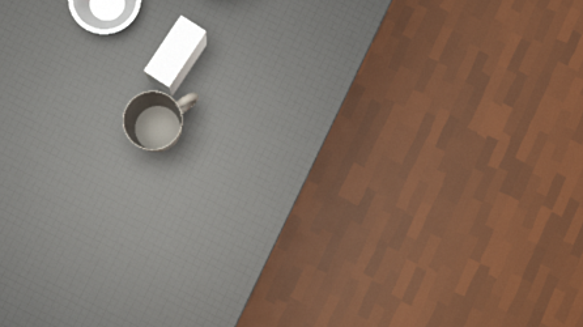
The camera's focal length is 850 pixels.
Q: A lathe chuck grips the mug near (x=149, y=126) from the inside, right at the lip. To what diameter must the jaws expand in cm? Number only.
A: 7.0
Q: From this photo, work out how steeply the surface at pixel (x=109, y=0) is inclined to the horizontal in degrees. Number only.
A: 0
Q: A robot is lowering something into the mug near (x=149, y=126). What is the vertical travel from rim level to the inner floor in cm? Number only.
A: 8.6
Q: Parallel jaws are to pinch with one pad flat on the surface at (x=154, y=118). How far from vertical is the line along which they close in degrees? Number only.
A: 0
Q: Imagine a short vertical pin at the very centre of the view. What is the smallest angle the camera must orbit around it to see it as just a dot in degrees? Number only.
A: 6
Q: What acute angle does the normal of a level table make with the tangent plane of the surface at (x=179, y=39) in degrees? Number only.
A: 90
